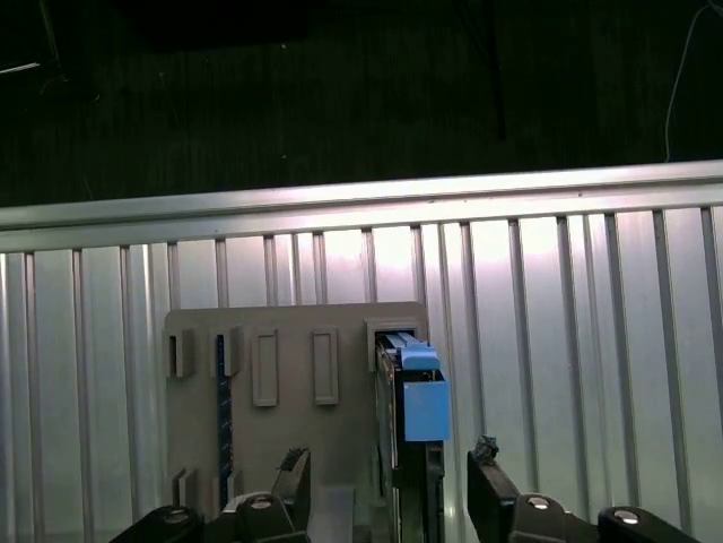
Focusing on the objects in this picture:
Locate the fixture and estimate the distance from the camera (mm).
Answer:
(284, 386), 349 mm

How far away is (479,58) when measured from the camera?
120.0 centimetres

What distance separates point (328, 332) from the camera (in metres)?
0.341

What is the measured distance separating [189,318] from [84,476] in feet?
0.505

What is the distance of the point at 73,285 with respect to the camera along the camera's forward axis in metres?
0.360

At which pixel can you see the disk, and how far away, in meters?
[415, 398], 0.200 meters

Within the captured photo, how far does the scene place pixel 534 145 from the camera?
1189 millimetres

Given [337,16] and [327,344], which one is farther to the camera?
[337,16]

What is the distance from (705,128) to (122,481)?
60.19 inches

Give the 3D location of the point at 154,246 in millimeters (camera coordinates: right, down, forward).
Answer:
(-168, -25, 361)

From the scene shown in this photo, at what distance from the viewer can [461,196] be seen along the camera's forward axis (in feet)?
1.192

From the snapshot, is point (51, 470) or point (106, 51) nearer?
point (51, 470)

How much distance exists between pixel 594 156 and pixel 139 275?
3.945 feet

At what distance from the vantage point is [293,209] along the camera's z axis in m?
0.365

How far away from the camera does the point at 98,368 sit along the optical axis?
357 mm

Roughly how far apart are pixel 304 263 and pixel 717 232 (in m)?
0.339

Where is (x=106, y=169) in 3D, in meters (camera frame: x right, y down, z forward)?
(-0.685, -0.288, 1.189)

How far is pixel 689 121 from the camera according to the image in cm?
120.9

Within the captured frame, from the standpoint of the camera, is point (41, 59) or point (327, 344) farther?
point (41, 59)
